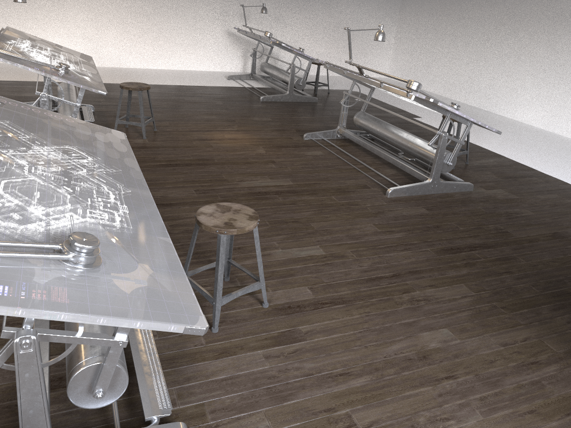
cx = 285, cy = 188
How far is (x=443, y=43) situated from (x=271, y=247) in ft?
25.9

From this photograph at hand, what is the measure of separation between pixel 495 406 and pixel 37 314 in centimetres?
189

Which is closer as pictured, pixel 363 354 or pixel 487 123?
pixel 363 354

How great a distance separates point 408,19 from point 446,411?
988 centimetres

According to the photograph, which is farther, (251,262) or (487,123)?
(487,123)

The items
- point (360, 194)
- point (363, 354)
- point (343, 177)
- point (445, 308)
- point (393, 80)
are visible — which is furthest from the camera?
point (393, 80)

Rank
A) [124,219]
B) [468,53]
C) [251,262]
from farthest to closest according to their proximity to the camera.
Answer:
1. [468,53]
2. [251,262]
3. [124,219]

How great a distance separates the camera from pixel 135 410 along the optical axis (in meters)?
1.92

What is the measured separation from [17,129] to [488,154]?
5220 mm

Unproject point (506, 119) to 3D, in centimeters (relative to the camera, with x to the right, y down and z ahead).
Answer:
(367, -114, 822)

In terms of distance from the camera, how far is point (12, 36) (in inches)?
195

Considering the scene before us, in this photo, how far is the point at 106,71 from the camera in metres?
8.56

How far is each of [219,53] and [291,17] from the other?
1.65 meters

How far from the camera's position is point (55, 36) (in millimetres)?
8446

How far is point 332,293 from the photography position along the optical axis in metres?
2.82

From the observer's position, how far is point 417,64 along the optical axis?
1044 centimetres

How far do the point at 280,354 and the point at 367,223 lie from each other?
5.52 ft

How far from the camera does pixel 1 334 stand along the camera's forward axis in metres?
1.41

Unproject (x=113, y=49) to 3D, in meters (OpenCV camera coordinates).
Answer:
(-3.10, -2.49, 8.89)

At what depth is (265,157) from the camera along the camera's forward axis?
16.4 ft

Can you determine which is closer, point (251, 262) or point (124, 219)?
point (124, 219)

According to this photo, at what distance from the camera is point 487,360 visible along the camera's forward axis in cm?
242

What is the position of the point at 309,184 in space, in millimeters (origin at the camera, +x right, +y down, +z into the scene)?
(217, -31, 4425)
